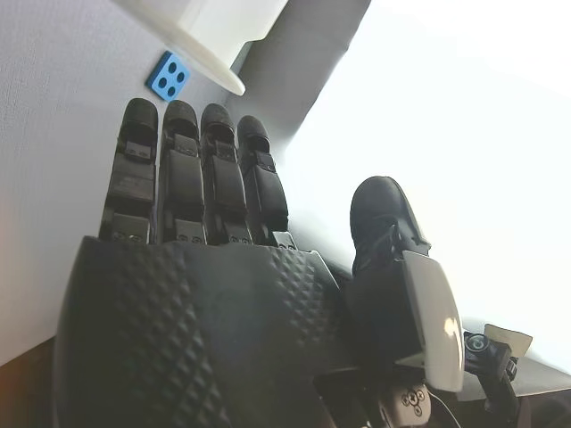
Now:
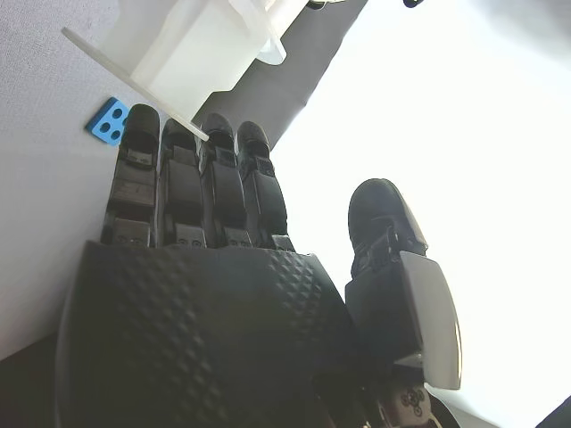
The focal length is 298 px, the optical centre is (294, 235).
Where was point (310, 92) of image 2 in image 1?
[351, 35]
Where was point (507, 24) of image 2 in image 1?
out of view
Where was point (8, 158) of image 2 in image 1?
[84, 113]
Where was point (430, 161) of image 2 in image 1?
[484, 96]
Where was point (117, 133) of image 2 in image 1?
[172, 89]
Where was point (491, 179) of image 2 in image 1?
[552, 109]
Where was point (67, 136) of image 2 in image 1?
[130, 93]
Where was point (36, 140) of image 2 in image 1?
[105, 96]
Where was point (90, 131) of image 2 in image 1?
[150, 87]
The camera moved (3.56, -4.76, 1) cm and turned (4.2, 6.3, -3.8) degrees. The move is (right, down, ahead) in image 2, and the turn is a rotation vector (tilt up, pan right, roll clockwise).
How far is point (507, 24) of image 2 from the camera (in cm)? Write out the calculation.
Match in image 1: out of view, so can't triangulate
Depth by eye ≈ 50.9 cm
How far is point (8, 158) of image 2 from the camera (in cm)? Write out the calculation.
Match in image 1: (84, 113)
Lens distortion: too large to triangulate
Depth by eye ≈ 29.1 cm
